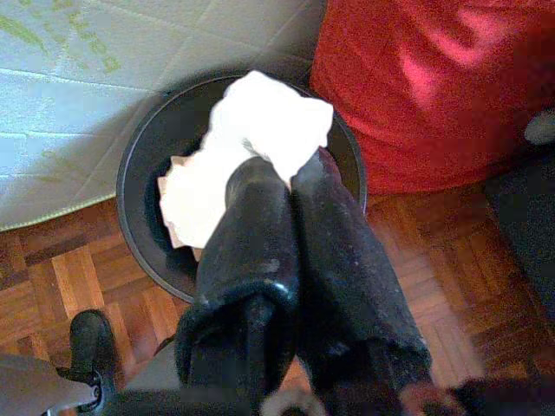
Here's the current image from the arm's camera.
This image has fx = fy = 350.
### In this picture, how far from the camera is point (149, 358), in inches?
25.1 in.

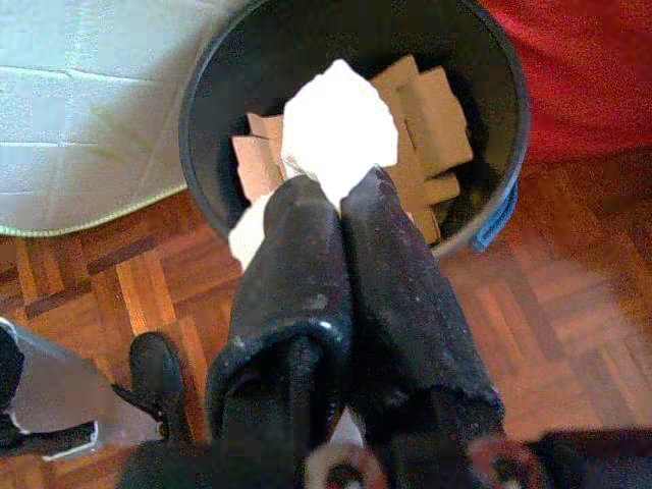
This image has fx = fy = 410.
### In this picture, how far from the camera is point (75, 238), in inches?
26.9 in.

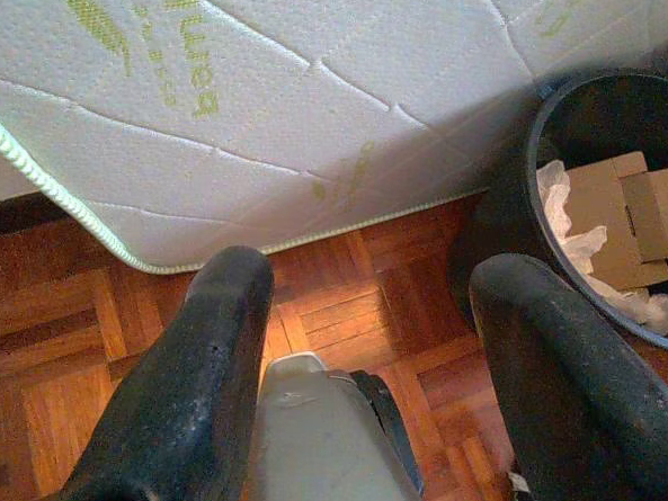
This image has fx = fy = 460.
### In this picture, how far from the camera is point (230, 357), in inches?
2.6 in.

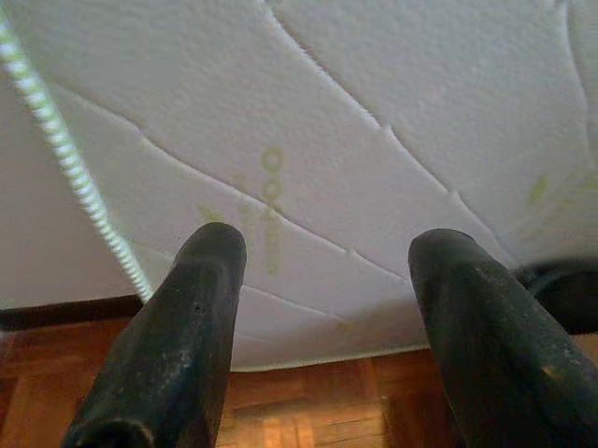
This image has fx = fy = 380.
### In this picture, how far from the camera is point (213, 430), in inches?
2.8 in.

